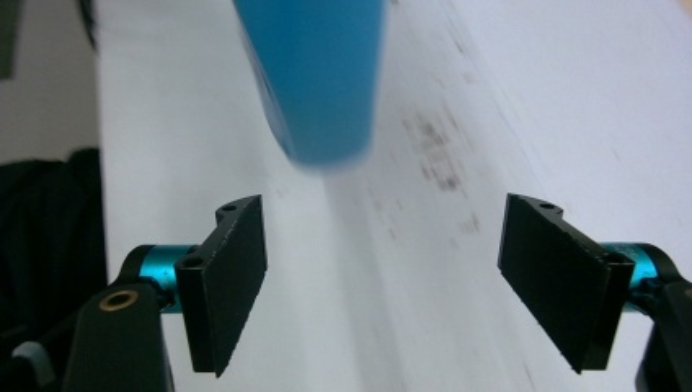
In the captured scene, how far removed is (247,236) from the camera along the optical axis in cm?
9.0

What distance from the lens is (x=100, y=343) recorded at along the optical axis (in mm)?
52

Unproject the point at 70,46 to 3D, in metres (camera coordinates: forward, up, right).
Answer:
(1.079, 0.457, -0.841)

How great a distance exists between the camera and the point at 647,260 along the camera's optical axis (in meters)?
0.071

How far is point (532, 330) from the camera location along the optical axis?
218 millimetres

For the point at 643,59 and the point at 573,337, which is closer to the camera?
the point at 573,337

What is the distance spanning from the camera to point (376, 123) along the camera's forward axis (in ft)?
0.889

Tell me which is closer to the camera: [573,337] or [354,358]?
[573,337]

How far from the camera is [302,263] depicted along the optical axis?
0.232 meters

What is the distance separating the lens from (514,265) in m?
0.097

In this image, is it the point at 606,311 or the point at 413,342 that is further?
the point at 413,342

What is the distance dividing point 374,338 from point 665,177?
0.786ft

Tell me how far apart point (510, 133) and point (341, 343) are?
0.195m

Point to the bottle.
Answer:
(317, 74)

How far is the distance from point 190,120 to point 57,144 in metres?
0.964

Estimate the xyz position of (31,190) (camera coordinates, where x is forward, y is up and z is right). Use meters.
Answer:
(0.349, 0.005, -0.311)

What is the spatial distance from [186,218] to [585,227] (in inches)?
10.75

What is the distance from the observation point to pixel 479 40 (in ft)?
0.989
